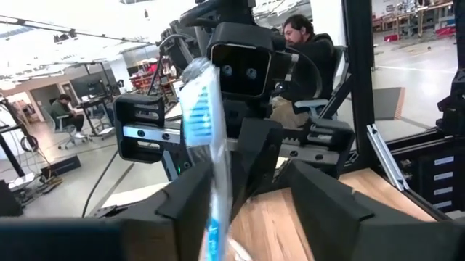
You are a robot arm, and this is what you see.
Operator: Am I, at my fingertips, closer than 2 cm to the wrapped blue-bristled toothbrush seen at (206, 130)? Yes or no?
Robot: No
